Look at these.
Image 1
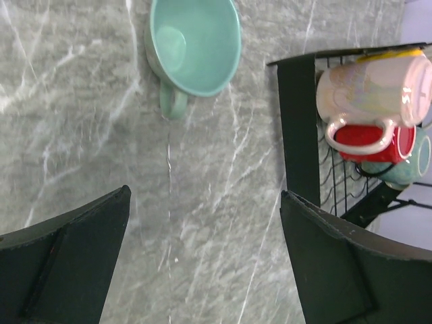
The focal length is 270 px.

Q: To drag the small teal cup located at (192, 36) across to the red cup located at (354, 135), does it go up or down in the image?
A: Down.
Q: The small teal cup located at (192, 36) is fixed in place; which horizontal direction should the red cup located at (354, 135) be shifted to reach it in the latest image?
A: Left.
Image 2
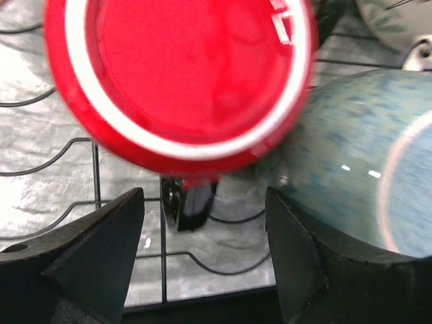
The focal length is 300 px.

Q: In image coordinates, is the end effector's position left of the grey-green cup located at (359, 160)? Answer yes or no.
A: Yes.
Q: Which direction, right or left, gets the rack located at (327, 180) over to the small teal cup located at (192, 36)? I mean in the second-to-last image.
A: Left.
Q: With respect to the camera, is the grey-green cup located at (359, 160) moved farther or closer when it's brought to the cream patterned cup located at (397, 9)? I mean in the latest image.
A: Farther.
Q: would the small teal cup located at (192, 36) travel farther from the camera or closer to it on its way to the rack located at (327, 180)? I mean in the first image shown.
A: Farther.
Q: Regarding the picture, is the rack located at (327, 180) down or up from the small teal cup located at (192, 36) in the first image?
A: Down.
